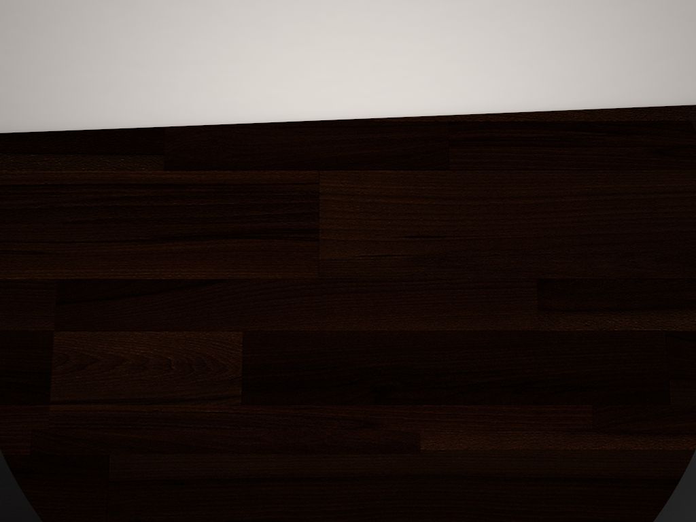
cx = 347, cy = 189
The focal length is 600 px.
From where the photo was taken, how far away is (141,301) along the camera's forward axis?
470mm

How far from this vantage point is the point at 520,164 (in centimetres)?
48

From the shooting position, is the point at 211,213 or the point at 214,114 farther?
the point at 211,213

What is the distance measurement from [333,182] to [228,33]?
26 cm

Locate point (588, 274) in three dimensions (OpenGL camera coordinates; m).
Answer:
(0.19, -0.07, -0.47)

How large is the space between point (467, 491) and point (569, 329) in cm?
15

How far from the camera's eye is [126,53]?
0.25 meters

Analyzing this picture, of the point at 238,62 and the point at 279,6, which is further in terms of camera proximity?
the point at 238,62

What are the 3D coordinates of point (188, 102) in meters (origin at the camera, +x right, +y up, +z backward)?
(-0.09, 0.05, -0.32)

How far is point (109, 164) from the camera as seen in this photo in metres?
0.48

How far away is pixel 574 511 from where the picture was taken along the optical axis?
1.48 feet

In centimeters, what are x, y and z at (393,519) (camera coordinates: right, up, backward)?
(3, -25, -45)

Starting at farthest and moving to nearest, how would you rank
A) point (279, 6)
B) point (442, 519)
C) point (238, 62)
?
1. point (442, 519)
2. point (238, 62)
3. point (279, 6)

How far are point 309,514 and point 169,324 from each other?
0.59ft

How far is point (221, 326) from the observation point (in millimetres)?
468

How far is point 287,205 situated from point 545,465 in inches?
11.1

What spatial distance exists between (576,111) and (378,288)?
216 mm

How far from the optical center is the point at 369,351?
1.53ft

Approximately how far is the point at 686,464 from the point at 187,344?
0.39m

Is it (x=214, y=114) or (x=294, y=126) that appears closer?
(x=214, y=114)

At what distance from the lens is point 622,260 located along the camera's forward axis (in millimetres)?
473

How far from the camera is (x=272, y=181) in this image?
48 centimetres

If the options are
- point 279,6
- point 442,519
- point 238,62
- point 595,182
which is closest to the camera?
point 279,6
